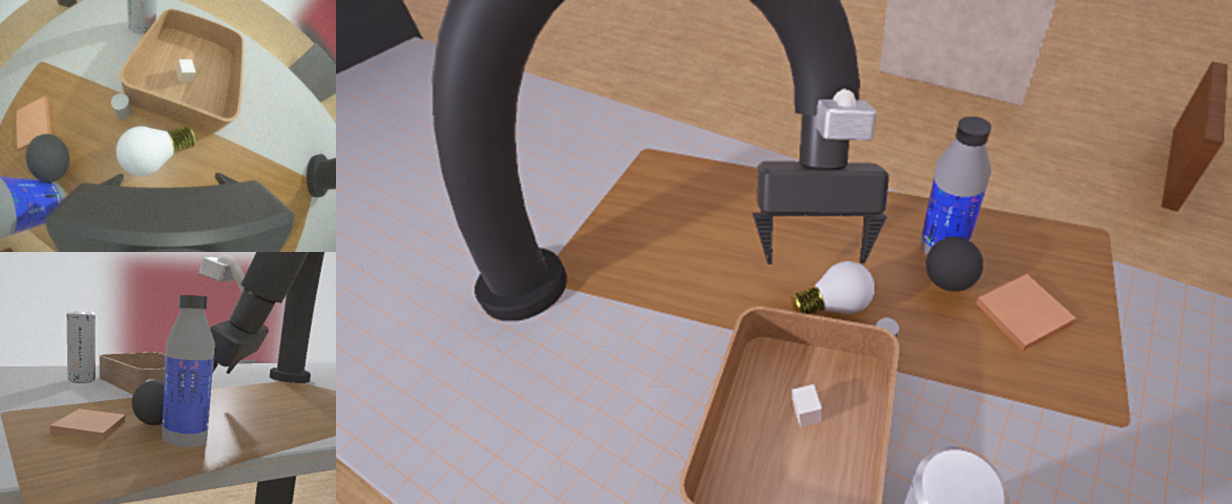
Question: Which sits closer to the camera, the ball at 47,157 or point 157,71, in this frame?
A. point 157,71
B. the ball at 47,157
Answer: B. the ball at 47,157

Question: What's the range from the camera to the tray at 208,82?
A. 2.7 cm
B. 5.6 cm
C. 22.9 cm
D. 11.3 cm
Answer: C. 22.9 cm

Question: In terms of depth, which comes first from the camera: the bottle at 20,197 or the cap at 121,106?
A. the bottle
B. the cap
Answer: A. the bottle

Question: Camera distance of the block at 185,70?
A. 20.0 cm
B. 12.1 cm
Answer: A. 20.0 cm

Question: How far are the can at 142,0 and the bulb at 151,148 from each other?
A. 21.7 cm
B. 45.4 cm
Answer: A. 21.7 cm

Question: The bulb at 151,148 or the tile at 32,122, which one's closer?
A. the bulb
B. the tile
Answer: A. the bulb

